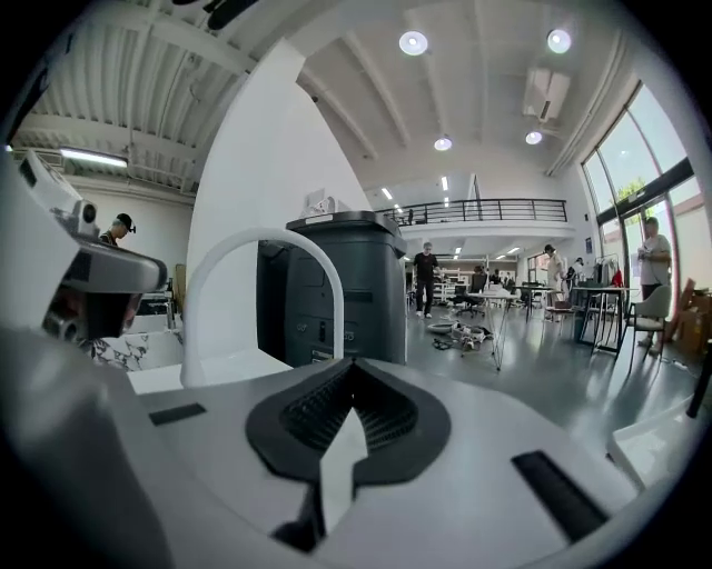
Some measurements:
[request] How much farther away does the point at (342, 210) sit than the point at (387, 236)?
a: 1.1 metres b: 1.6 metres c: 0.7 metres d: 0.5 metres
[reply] b
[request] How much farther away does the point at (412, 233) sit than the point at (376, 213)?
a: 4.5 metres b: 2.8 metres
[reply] a
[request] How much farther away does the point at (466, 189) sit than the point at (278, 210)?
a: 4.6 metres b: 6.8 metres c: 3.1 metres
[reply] c
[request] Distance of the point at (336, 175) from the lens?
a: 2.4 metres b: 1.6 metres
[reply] a
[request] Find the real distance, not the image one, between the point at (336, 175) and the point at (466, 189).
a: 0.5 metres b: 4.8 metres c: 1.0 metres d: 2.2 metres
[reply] b
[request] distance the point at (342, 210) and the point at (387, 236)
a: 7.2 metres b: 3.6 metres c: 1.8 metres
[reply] c
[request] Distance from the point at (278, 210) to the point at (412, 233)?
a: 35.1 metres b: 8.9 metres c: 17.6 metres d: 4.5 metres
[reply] d
